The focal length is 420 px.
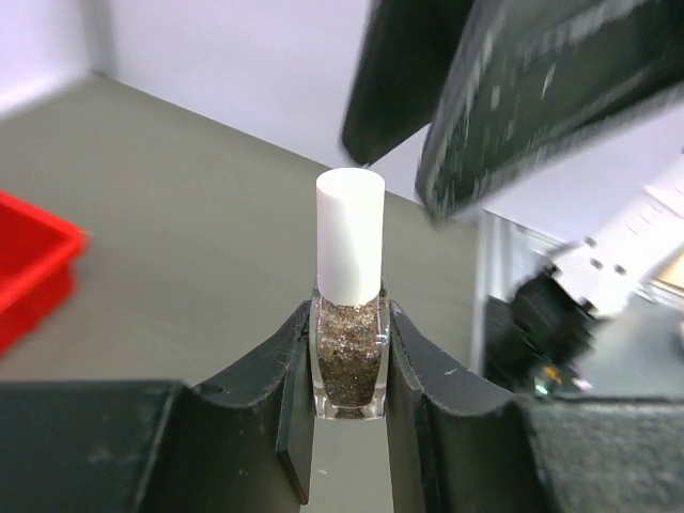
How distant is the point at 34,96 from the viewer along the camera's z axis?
62.4cm

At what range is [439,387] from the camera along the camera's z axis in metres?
0.077

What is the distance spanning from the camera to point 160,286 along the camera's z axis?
456mm

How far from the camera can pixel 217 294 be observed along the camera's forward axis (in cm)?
47.0

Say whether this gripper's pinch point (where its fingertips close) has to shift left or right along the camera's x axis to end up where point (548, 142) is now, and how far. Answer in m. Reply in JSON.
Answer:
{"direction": "right", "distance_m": 0.042}

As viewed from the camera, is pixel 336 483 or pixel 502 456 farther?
pixel 336 483

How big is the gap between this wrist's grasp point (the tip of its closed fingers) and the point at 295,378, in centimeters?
6.6

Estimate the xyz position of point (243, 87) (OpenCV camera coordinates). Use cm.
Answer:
(-17.4, -28.3, 69.2)

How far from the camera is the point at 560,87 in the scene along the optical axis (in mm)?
85

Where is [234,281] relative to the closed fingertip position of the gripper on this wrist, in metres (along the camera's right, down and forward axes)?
(-0.133, 0.009, 0.339)

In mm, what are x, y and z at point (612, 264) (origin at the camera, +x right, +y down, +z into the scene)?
(238, 7, 371)

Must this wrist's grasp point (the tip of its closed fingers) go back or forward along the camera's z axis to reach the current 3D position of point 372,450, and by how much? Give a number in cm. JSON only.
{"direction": "forward", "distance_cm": 24.8}

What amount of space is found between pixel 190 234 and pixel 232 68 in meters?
0.322

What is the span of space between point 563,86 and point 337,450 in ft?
1.230

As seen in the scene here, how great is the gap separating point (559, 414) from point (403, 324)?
0.090m

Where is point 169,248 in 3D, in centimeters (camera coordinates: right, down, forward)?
(-21.2, -1.0, 49.5)

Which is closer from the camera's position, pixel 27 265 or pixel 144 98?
pixel 27 265

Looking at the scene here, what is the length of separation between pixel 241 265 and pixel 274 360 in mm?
430

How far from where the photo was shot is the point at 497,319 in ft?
1.812

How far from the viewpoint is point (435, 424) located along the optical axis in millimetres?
50

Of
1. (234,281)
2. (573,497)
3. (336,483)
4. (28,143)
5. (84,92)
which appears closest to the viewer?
(573,497)

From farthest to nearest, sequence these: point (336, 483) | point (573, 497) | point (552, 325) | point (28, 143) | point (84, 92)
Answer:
point (84, 92) → point (28, 143) → point (552, 325) → point (336, 483) → point (573, 497)

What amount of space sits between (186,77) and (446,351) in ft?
2.022

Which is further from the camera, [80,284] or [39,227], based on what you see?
[80,284]

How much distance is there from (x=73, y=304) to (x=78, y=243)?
0.081 m

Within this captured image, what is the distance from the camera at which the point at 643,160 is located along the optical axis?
0.618m

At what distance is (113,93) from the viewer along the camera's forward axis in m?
0.686
